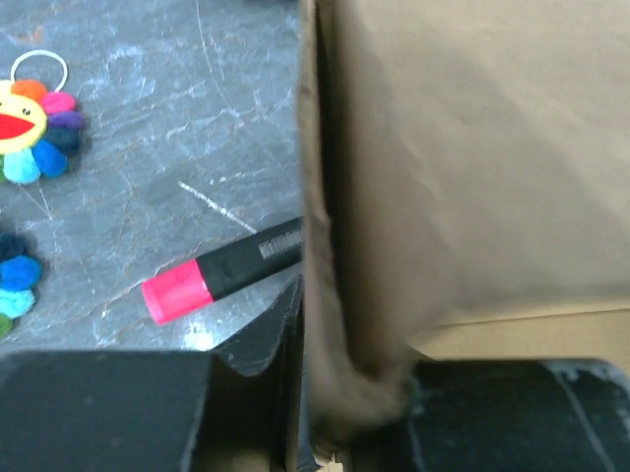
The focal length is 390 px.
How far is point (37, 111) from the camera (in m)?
0.217
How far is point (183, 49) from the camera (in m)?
0.252
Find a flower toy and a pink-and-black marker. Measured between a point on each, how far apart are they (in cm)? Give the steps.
Flower toy: at (40, 120), depth ≈ 21.6 cm
Pink-and-black marker: at (239, 265), depth ≈ 21.7 cm
Gap across the image ≈ 14.0 cm
Depth gap = 21.7 - 21.6 = 0.1 cm
Distance = √(gap across the image² + depth gap²) = √(14.0² + 0.1²) = 14.0 cm
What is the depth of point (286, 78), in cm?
25.6
